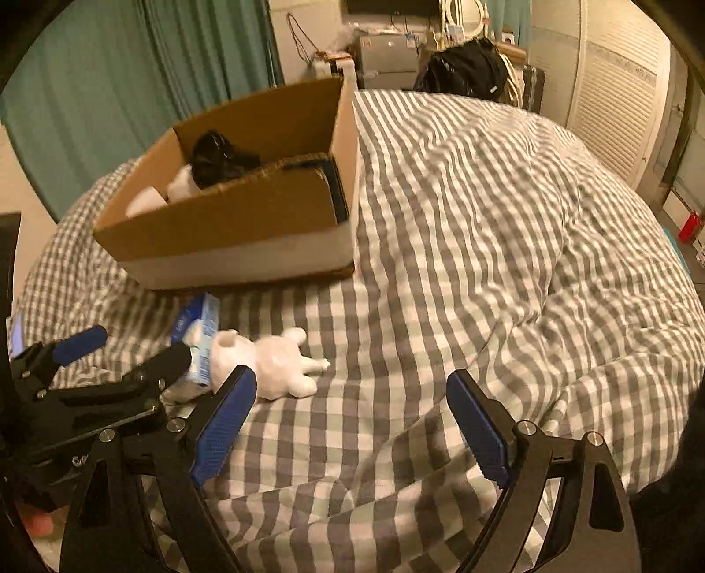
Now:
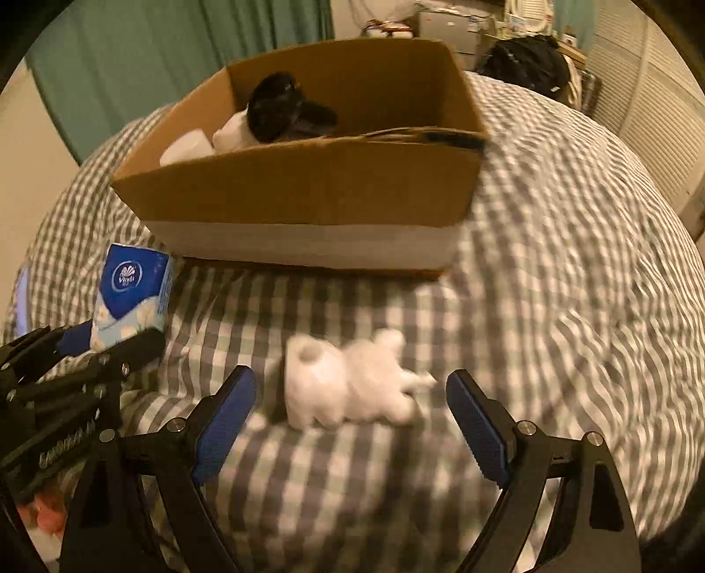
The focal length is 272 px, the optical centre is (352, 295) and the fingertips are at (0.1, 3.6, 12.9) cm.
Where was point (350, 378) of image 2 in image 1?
[258, 361]
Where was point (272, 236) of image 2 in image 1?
[214, 261]
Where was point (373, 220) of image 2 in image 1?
[274, 235]
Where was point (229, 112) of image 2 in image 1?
[178, 166]
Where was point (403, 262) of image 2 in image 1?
[312, 266]
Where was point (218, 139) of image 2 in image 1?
[171, 190]
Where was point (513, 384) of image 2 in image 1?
[416, 350]
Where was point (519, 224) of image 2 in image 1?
[419, 217]
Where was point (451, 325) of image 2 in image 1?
[362, 312]
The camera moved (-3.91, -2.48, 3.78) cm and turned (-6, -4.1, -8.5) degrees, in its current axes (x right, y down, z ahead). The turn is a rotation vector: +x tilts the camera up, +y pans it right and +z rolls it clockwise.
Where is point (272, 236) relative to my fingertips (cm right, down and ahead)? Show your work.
In image 1: (214, 261)
Lens distortion: too large to triangulate
Depth ~ 13.8 cm
Right of the camera ~ -4.2 cm
Down from the camera ~ -3.1 cm
Offset = (right, down, depth) - fingertips = (-4.2, -3.1, 13.8) - (0.1, 3.6, 12.9) = (-4.3, -6.7, 0.9) cm
Would closing now pinch that exact spot? no
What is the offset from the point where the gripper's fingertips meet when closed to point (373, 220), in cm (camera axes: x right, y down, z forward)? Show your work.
In image 1: (274, 235)
Lens distortion: small
With the camera's turn undone = (274, 235) rotated by (6, 4.1, 8.5) degrees = (304, 196)
Shift in x = 304 - 373 = -69 px
Pixels from centre = 304 - 352 = -48 px
Depth = (focal length * move right - pixels from centre * move ahead) / shift = (272 * (-3.91) - (-48) * 3.78) / (-69) = (-1063.52 - (-181.44)) / (-69) = -882.08 / (-69) = 12.8 cm
Right of the camera = (x - centre x) * depth / focal length = (373 - 352) * 12.8 / 272 = 1.0 cm
Down from the camera = (y - centre y) * depth / focal length = (220 - 295) * 12.8 / 272 = -3.5 cm
Offset = (right, down, depth) - fingertips = (1.0, -3.5, 12.8) - (0.1, 3.6, 12.9) = (0.9, -7.1, -0.1) cm
Would closing now pinch that exact spot? no
